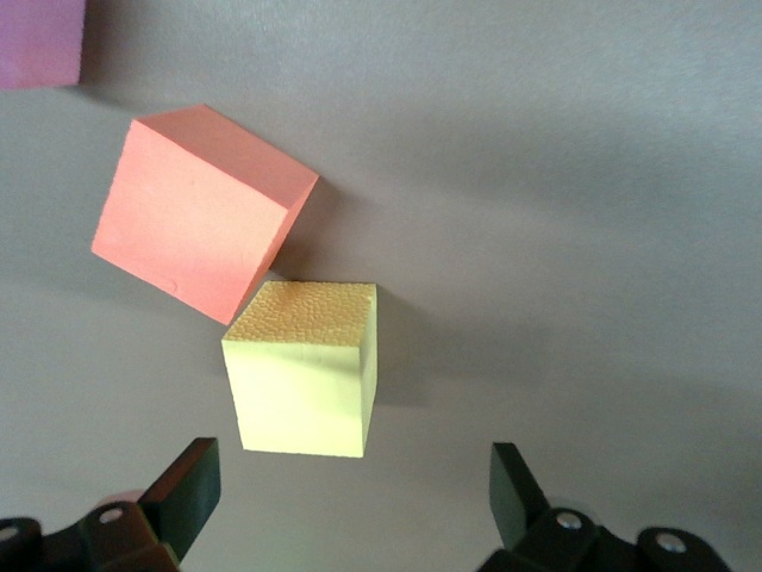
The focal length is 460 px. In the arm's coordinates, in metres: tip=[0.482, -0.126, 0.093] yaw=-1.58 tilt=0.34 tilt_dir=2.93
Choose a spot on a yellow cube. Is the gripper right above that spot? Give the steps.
Yellow cube: pixel (304, 385)
Spot straight below the gripper: (371, 372)
Gap right in the picture ≈ -0.028 m
Gap up in the picture ≈ 0.003 m
Picture right, in the arm's axes = (cos(yaw), sin(yaw)) = (cos(-1.58), sin(-1.58)) = (-0.009, -1.000)
Picture up, in the arm's axes = (-sin(yaw), cos(yaw)) = (1.000, -0.009)
Move = gap right × picture right + gap up × picture up = -0.028 × (-0.009, -1.000) + 0.003 × (1.000, -0.009) = (0.003, 0.028) m
Goal = tip + move = (0.482, -0.126) + (0.003, 0.028) = (0.485, -0.098) m
Distance to move = √(0.003² + 0.028²) = 0.028 m
Lined up (within 0.02 m)? 0.028 ≥ 0.02, so no
